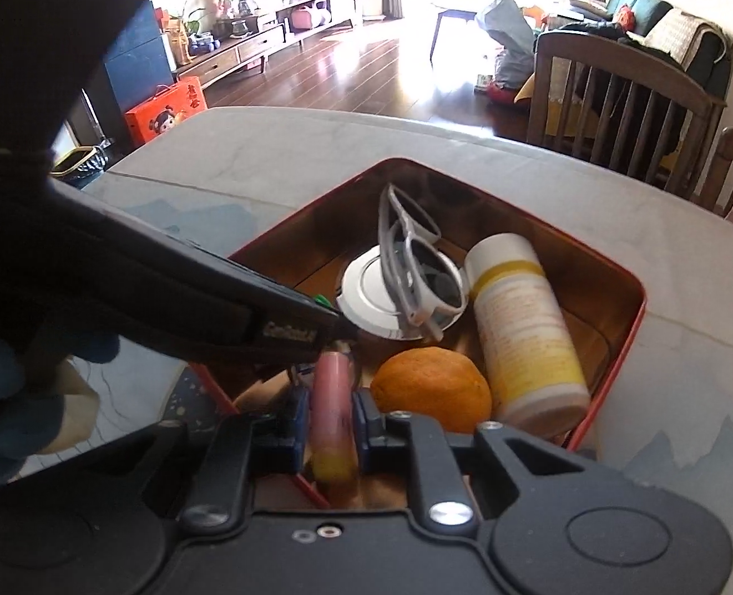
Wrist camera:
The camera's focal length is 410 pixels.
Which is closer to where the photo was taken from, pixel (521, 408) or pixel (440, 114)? pixel (521, 408)
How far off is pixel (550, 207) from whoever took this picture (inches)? 12.7 inches
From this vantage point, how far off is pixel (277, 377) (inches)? 8.9 inches
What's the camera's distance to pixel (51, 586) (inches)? 1.2 inches
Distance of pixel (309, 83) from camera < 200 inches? yes
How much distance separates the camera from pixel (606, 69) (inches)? 29.0 inches
